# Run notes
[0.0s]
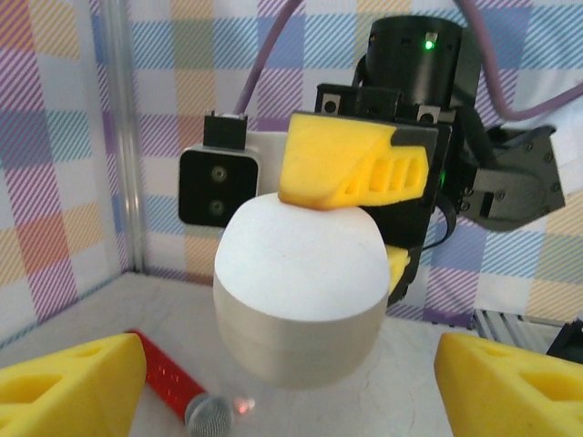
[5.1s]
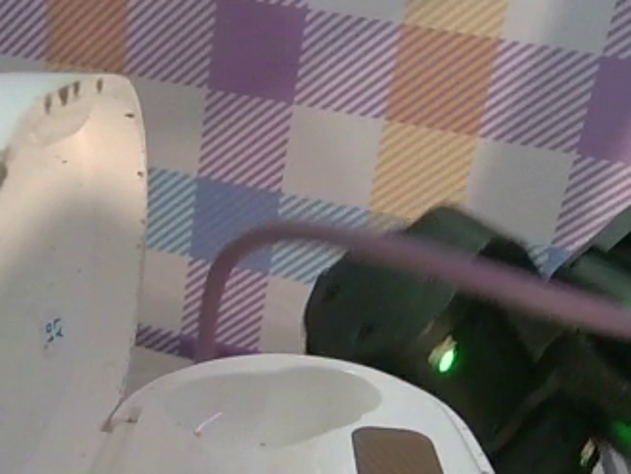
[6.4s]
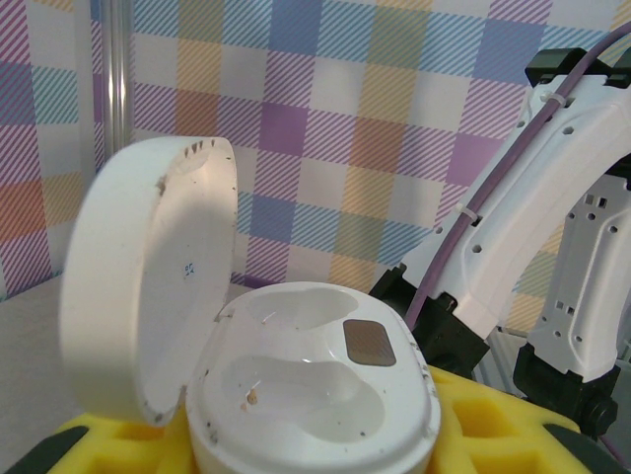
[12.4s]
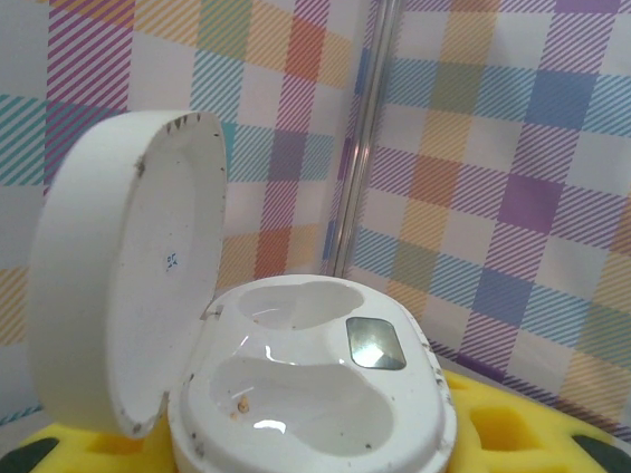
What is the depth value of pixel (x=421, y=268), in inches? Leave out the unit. 34.8
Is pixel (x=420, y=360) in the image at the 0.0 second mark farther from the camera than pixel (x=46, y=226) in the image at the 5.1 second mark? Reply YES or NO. YES
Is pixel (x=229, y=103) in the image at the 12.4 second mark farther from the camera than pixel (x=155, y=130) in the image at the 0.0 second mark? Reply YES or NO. NO
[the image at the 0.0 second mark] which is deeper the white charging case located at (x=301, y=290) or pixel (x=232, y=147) pixel (x=232, y=147)
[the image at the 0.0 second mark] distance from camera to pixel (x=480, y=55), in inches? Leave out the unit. 8.9
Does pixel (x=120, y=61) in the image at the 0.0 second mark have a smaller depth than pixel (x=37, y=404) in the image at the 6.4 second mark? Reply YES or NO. NO
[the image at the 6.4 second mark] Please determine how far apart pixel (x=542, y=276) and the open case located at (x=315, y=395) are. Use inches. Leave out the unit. 30.0
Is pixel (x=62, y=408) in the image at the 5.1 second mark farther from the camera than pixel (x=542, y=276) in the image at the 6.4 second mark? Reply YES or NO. NO
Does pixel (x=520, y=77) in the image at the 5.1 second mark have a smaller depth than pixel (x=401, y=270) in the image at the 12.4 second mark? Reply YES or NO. YES
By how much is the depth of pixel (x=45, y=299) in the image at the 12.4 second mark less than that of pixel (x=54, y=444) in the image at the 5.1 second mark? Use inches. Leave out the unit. 1.1
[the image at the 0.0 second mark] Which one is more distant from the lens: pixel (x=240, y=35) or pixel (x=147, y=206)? pixel (x=147, y=206)
